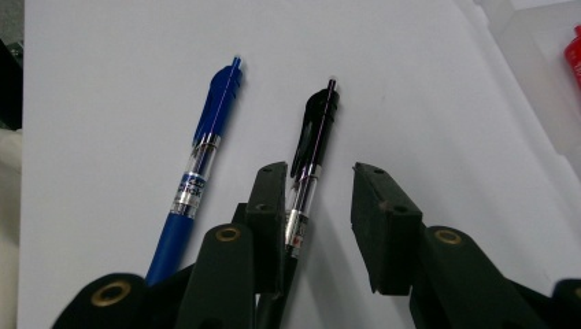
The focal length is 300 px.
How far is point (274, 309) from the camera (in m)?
0.120
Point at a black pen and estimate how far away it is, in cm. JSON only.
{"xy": [317, 119], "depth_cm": 15.1}
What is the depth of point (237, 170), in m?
0.153
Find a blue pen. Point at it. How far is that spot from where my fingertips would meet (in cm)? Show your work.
Where the fingertips would meet: pixel (313, 181), depth ~ 11.2 cm
Blue pen: pixel (225, 84), depth ~ 16.3 cm
Ahead = object depth - fingertip depth = 16.3 - 11.2 = 5.1 cm
Right of the fingertips ~ -4.4 cm
Down from the fingertips ~ -5.0 cm
Total distance = sqrt(ahead**2 + right**2 + down**2) = sqrt(5.1**2 + (-4.4)**2 + (-5.0)**2) = 8.4 cm
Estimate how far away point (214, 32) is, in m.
0.193
